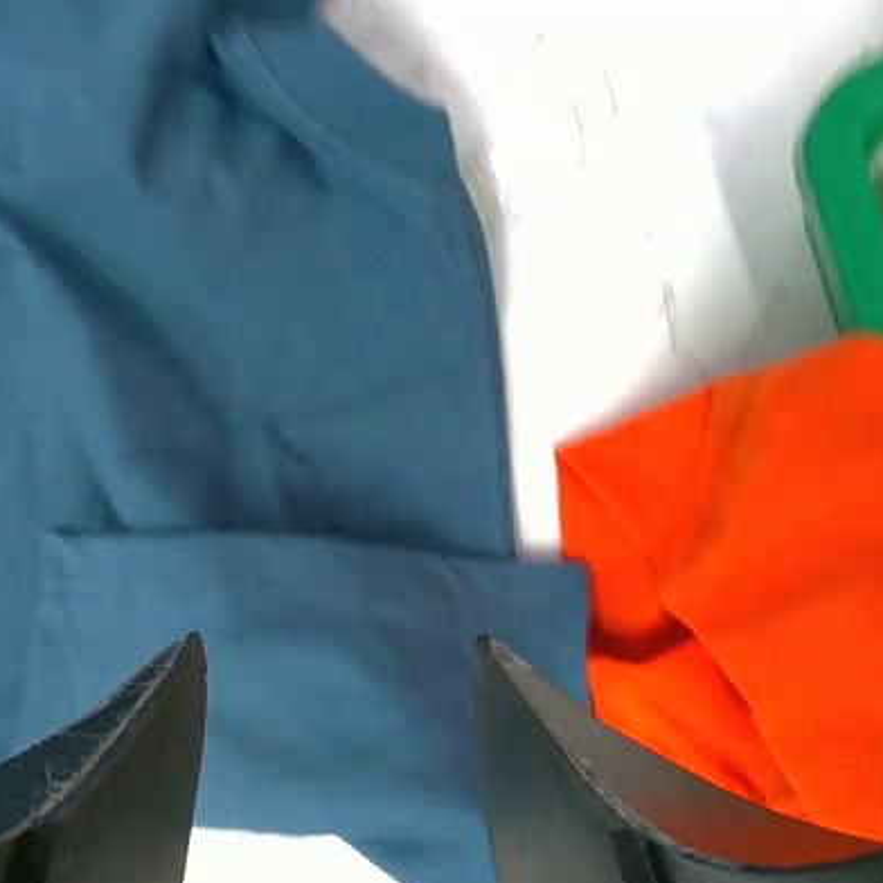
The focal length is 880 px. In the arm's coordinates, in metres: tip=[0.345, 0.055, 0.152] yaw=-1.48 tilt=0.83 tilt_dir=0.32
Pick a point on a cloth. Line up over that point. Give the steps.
Cloth: at (825, 543)
Where the gripper would land: (435, 584)
Offset right in the picture ≈ 0.096 m
Offset up in the picture ≈ 0.016 m
Picture right, in the arm's axes = (cos(yaw), sin(yaw)) = (cos(-1.48), sin(-1.48)) = (0.091, -0.996)
Picture up, in the arm's axes = (-sin(yaw), cos(yaw)) = (0.996, 0.091)
Move = offset right × picture right + offset up × picture up = 0.096 × (0.091, -0.996) + 0.016 × (0.996, 0.091) = (0.025, -0.094) m
New position = tip + move = (0.345, 0.055) + (0.025, -0.094) = (0.370, -0.039) m
Distance to move = √(0.025² + (-0.094)²) = 0.097 m
Already lined up (within 0.02 m)? 0.097 ≥ 0.02, so no
